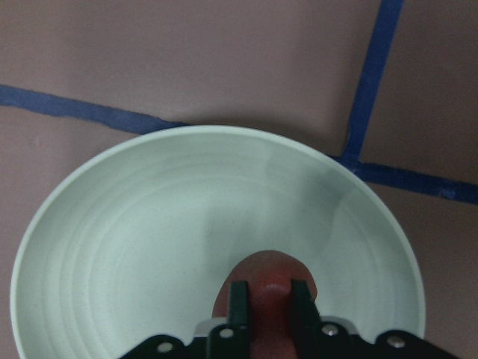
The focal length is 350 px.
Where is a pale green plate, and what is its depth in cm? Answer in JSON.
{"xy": [150, 247], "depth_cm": 18.1}
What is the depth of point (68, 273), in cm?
18.0
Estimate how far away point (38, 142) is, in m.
0.17
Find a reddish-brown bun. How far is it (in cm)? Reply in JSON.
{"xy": [268, 284], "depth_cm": 14.6}
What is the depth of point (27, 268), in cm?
16.6
